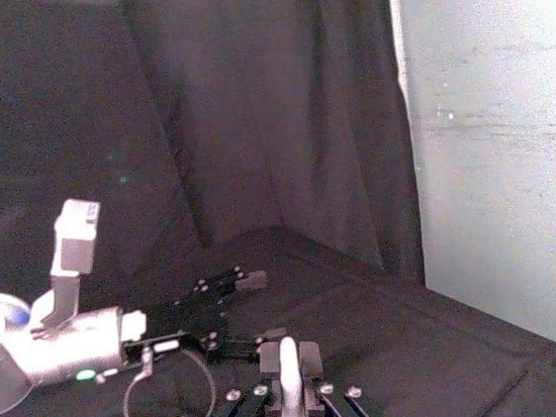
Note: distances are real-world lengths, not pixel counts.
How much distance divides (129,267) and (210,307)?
0.465 meters

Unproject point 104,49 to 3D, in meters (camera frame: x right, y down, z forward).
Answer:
(-0.302, -0.277, 0.677)

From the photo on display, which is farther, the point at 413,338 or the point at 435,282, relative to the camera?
the point at 435,282

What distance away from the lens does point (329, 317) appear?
0.546m

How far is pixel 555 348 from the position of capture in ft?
1.366

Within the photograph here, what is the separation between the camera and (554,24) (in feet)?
1.951

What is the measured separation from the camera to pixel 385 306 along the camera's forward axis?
1.784ft

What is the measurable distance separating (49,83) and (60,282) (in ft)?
1.634

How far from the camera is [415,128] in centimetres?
86.4

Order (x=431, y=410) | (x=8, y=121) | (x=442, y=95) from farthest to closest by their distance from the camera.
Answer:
(x=442, y=95) > (x=8, y=121) > (x=431, y=410)

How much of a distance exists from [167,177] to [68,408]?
0.448m

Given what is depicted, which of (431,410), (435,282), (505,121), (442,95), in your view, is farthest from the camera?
(435,282)

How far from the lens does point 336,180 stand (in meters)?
0.907

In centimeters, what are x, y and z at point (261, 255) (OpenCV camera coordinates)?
(-3.3, 9.2, 77.6)

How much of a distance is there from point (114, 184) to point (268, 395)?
0.699m

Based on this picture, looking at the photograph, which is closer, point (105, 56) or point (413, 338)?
point (413, 338)

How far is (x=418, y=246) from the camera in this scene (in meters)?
0.929

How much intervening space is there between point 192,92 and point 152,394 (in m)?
0.544

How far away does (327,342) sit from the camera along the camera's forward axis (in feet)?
1.636

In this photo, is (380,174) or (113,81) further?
(380,174)

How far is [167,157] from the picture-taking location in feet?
2.568

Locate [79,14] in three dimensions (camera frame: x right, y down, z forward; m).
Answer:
(-0.333, -0.326, 0.646)

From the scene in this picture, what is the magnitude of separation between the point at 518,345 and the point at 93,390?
49.4 centimetres
